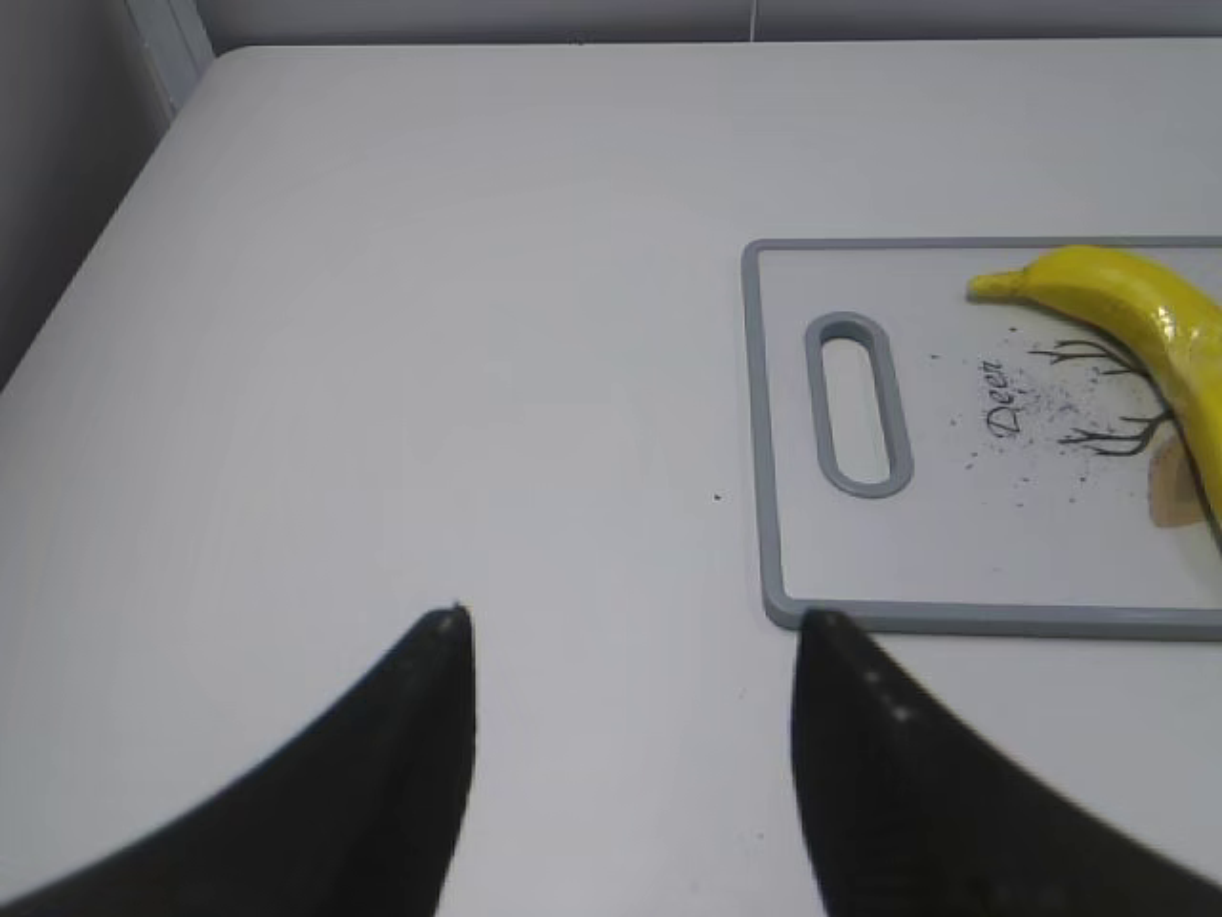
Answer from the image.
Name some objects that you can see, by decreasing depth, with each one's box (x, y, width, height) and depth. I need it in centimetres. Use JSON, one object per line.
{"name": "yellow banana", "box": [968, 245, 254, 273], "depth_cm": 41.3}
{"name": "white cutting board", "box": [745, 241, 477, 397], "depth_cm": 38.7}

